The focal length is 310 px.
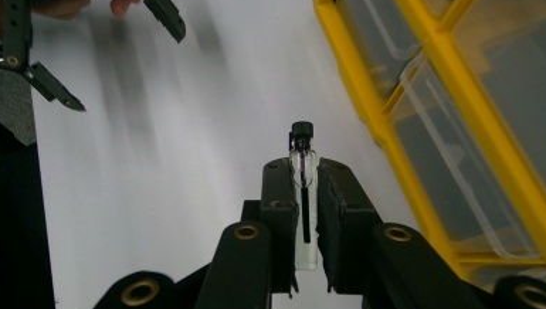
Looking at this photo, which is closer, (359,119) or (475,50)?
(475,50)

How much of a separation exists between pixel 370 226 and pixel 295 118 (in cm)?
21.5

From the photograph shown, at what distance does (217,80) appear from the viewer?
0.975 ft

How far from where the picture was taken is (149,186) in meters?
0.266

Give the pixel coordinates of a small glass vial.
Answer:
[302,166]

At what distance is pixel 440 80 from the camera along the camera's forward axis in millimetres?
172

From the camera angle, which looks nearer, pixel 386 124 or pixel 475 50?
pixel 475 50

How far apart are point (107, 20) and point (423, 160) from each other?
13.09 inches

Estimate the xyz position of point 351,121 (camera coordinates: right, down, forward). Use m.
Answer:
(0.070, -0.030, 0.279)

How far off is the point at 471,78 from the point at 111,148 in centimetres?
27.8

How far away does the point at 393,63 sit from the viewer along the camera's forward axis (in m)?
0.220

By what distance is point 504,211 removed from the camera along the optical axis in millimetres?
153

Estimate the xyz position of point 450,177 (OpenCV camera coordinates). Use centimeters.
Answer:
(11.6, 1.5, 20.0)

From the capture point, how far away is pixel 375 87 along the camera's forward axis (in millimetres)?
260

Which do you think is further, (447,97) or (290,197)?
(447,97)

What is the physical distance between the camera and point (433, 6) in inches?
6.54

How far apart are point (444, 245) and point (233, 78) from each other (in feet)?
0.745

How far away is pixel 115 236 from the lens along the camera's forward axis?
25.4 cm
